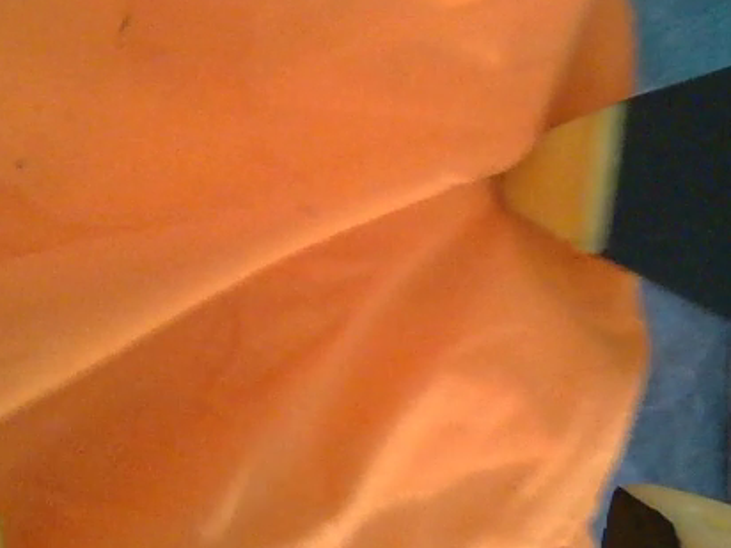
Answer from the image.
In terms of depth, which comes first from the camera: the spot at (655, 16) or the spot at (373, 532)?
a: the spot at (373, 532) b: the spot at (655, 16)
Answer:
a
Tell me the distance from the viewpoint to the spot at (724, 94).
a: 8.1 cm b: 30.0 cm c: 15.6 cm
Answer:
c
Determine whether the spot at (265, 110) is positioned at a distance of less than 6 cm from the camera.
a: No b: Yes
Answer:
a
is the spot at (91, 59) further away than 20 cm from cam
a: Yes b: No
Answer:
b
